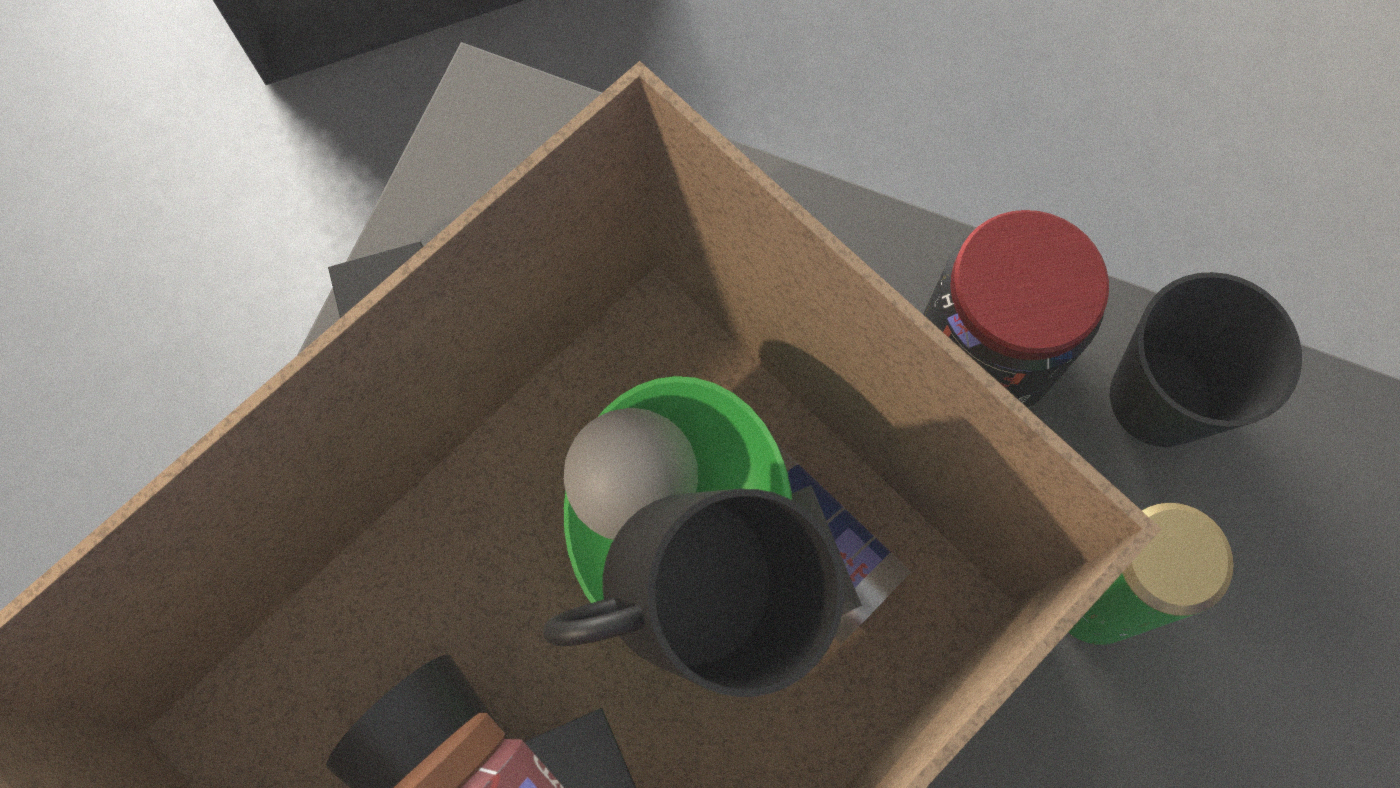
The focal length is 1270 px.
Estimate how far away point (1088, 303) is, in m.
0.650
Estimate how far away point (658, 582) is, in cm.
59.1
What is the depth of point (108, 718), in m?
0.643
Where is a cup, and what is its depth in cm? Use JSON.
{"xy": [1205, 361], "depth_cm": 74.3}
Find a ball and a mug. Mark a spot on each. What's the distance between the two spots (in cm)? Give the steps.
Ball: at (626, 467), depth ≈ 61.9 cm
Mug: at (718, 591), depth ≈ 59.8 cm
Offset in the image plane ≈ 7.2 cm
Depth offset = 61.9 - 59.8 = 2.1 cm
Distance = sqrt(offset in the image plane^2 + depth offset^2) = sqrt(7.2^2 + 2.1^2) = 7.5 cm
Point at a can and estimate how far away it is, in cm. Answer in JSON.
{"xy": [1163, 578], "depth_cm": 58.7}
